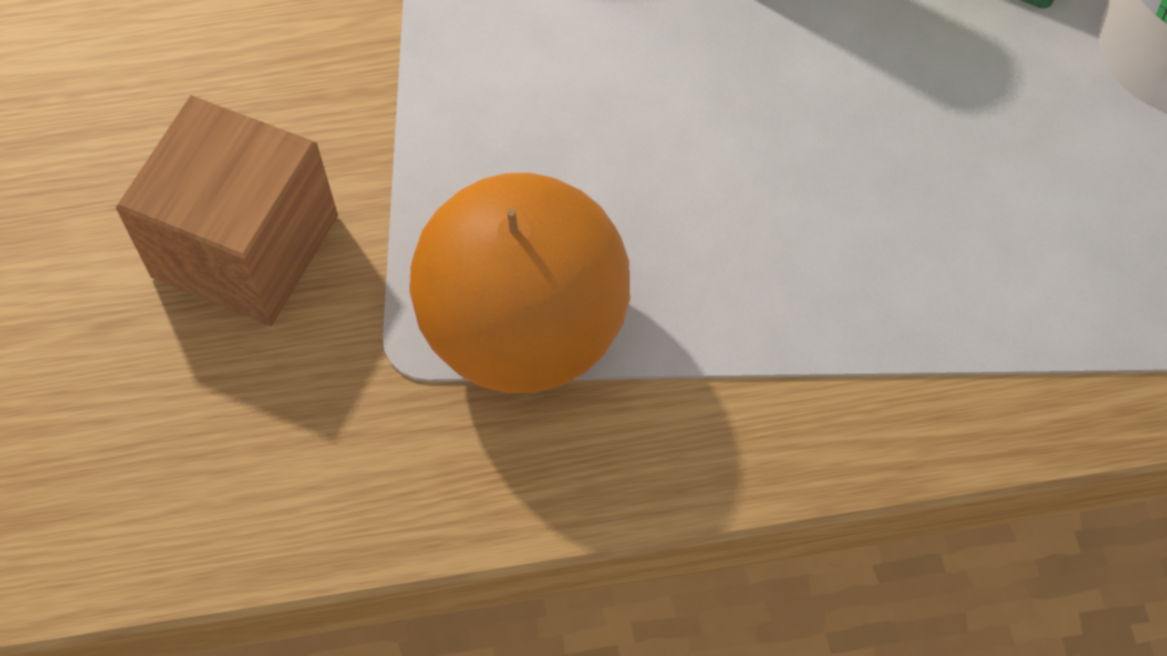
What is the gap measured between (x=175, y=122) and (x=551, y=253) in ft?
0.43

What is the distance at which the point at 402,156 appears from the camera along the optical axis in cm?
59.0

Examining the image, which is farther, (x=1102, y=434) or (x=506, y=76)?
(x=506, y=76)

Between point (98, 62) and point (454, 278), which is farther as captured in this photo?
point (98, 62)

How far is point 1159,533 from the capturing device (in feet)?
3.89

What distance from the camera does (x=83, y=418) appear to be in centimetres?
55.0

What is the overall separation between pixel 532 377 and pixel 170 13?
0.695ft

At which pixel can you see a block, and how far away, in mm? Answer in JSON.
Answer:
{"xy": [230, 210], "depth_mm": 531}

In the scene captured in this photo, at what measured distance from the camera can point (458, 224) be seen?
51.0 cm

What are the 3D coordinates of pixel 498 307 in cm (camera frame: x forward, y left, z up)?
(50.0, 2.4, 0.6)

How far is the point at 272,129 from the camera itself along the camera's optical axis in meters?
0.54

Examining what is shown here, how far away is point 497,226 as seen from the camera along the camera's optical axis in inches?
19.87

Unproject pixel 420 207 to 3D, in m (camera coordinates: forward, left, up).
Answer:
(0.581, 0.053, 0.040)

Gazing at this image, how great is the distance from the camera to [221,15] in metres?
0.62

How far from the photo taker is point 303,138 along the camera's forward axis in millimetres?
542

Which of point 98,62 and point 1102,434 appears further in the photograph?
point 98,62

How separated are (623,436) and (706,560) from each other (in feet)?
0.15

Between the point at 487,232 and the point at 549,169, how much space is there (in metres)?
0.09
